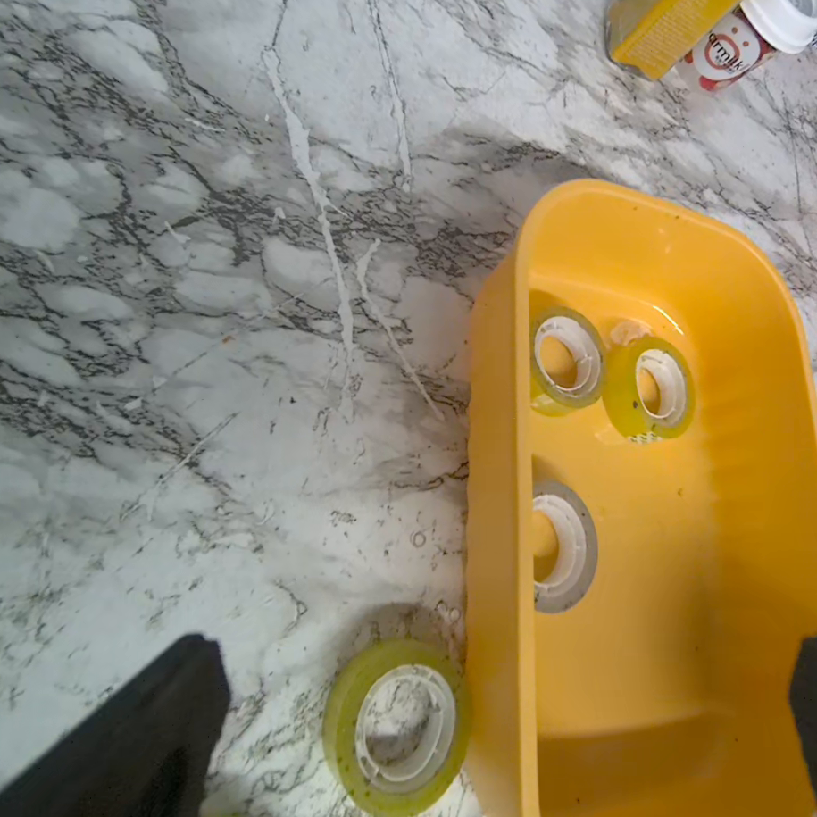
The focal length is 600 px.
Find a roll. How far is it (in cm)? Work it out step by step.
Pixel: (399, 674)
Edge pixels: (325, 713), (466, 745)
Size in pixels = √((466 - 325)² + (745 - 713)²) = 145 px
True size ≈ 4.8 cm
Depth = focal length × true size / size in pixels = 600 × 4.8 / 145 = 19.9 cm
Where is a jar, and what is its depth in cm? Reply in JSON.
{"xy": [774, 23], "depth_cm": 34.5}
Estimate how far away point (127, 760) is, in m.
0.074
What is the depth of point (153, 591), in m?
0.184
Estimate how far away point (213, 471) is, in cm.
20.1
